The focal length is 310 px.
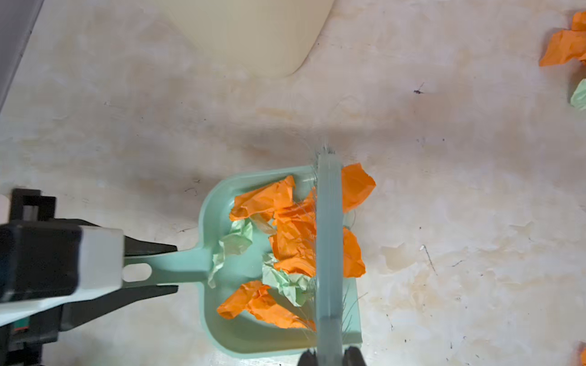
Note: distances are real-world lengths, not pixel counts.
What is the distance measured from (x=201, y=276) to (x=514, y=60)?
0.423m

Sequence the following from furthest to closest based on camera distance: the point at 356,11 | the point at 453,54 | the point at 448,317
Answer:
the point at 356,11
the point at 453,54
the point at 448,317

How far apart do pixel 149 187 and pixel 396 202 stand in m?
0.308

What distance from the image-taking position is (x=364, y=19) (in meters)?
0.397

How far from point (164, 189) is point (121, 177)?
6.0 cm

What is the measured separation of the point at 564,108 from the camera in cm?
33.3

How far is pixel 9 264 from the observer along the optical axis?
0.140 meters

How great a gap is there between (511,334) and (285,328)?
256mm

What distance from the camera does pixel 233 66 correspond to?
416 mm

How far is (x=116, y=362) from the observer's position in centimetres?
38.0

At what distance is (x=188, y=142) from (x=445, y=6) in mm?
371

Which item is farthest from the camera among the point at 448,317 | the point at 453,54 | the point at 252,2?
the point at 453,54

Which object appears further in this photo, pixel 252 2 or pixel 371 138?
pixel 371 138

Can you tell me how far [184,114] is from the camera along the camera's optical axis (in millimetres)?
418

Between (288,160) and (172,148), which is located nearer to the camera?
(288,160)

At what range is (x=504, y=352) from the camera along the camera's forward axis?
0.303 meters

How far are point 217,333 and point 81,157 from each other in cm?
31.4

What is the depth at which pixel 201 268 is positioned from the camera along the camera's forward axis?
0.875 ft

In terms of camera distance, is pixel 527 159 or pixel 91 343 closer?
pixel 527 159

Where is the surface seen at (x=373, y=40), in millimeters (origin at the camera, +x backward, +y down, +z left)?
(-391, -174, -106)

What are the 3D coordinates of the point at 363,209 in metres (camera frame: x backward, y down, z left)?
(-0.356, 0.030, -0.085)

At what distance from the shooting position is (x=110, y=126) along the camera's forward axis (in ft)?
1.423

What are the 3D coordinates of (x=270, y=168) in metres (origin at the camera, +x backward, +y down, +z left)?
(-0.386, -0.017, 0.026)
